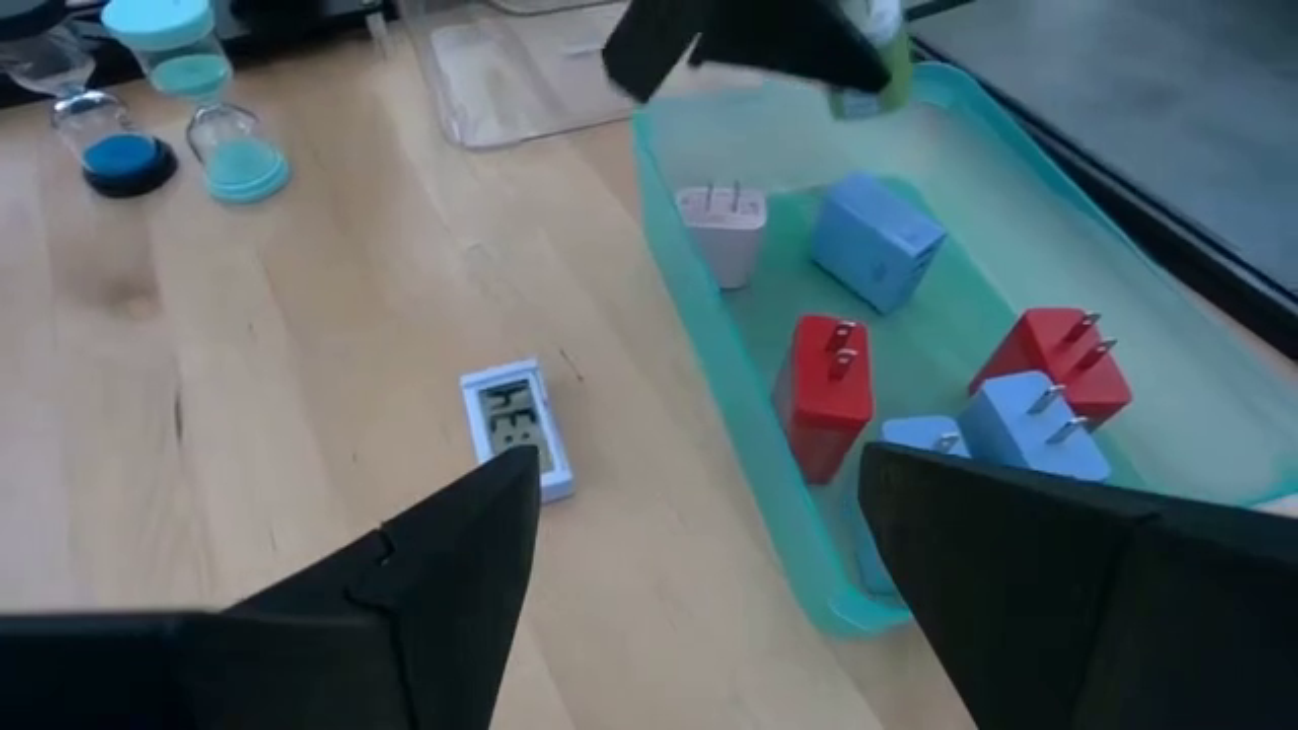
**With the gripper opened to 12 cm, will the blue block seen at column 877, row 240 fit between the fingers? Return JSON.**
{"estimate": true}

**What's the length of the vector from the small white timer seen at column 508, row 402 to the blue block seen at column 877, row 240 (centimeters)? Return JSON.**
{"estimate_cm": 18.6}

